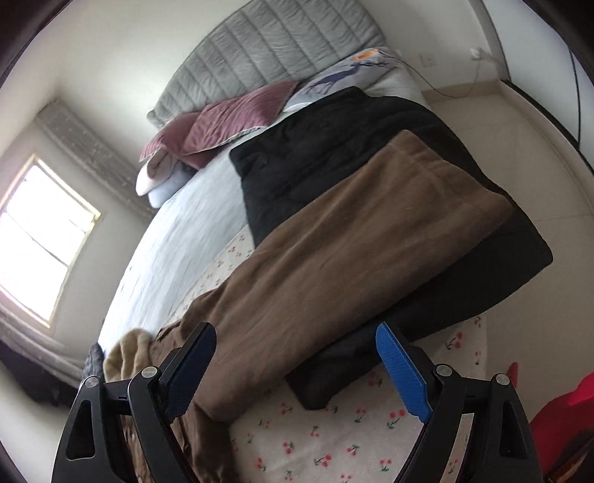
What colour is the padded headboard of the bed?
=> Light grey
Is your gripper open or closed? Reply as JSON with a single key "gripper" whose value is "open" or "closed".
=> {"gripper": "open"}
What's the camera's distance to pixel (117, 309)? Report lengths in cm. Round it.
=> 84
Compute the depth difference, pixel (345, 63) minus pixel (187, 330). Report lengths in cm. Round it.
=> 39
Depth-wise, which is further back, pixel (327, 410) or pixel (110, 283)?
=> pixel (110, 283)
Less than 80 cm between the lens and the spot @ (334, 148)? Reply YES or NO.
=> YES
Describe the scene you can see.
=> You are in a bedroom, looking at a bed with a padded headboard, pillows and a cover with a small red floral pattern. A brown cloth lies over a black one on the bed, with your gripper's fingers in front of them. There is a bright window on the left and a pale tiled floor on the right.
